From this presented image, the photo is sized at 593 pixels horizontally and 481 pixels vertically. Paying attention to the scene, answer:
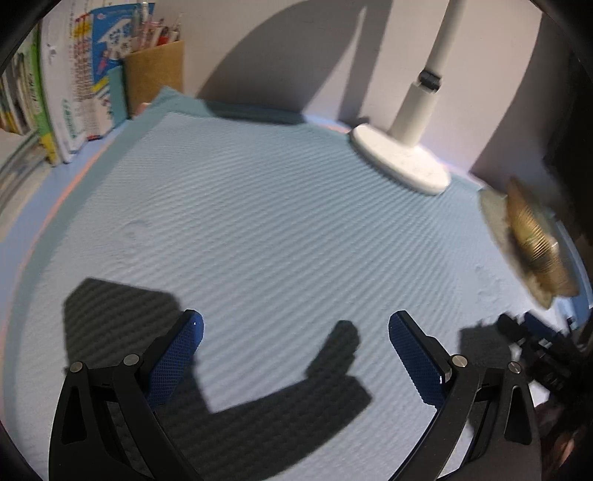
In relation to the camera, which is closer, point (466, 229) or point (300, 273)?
point (300, 273)

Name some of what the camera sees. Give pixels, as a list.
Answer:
- brown pen holder [154, 70]

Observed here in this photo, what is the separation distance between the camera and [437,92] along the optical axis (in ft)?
0.859

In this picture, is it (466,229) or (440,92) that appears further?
(440,92)

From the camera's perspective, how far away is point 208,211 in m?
0.159

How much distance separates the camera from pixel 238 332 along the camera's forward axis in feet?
0.380

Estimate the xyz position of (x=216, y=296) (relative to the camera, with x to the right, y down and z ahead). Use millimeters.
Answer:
(-45, 29, 125)

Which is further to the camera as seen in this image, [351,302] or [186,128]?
[186,128]

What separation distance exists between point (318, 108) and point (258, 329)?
1.151 feet

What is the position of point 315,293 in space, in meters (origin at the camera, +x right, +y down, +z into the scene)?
(0.014, 0.029, 0.139)

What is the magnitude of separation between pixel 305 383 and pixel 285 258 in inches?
3.14

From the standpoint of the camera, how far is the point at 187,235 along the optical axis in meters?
0.144

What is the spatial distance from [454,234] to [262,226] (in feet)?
0.694

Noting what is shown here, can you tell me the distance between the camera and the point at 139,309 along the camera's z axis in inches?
4.25

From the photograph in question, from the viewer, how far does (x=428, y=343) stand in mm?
74

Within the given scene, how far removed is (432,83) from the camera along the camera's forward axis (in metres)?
0.207

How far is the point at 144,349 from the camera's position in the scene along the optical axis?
0.316 feet

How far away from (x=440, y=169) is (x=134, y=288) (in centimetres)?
38.4
